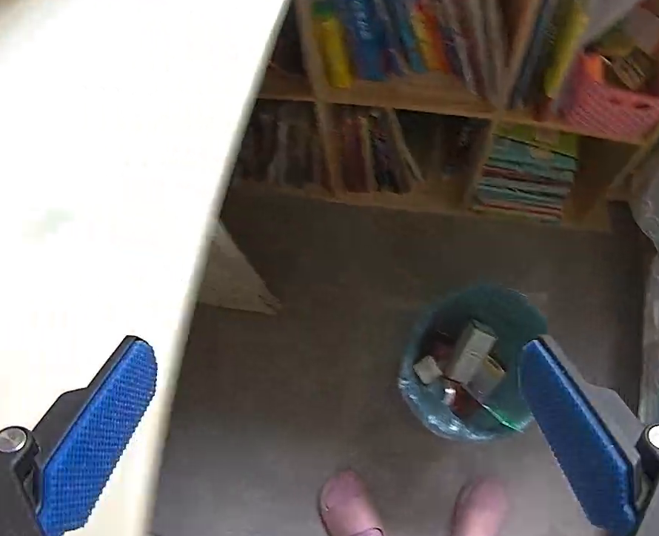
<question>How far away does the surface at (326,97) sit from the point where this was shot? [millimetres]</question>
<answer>693</answer>
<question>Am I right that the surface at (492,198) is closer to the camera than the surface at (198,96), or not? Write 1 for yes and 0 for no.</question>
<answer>0</answer>
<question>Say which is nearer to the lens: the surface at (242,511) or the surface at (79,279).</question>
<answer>surface at (79,279)</answer>
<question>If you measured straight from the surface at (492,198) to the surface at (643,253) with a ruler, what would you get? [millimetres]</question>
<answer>396</answer>
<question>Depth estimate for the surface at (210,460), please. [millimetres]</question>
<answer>877</answer>
